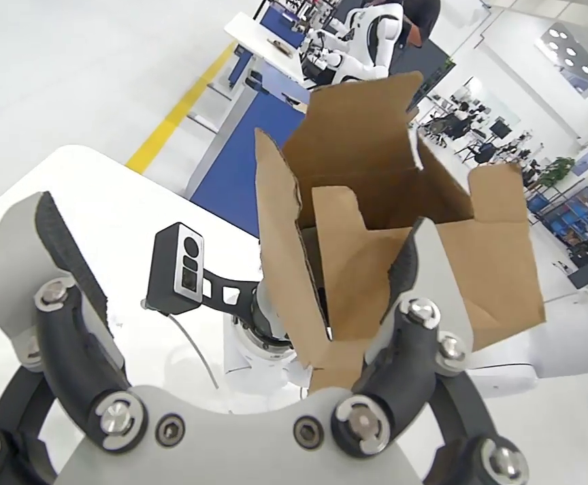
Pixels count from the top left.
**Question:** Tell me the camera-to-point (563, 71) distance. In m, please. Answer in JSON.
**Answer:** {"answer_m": 5.99}

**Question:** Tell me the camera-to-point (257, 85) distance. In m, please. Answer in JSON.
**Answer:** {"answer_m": 1.07}

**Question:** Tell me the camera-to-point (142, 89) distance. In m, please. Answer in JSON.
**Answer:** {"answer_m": 2.07}

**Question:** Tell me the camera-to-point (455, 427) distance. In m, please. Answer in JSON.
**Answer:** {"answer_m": 0.08}

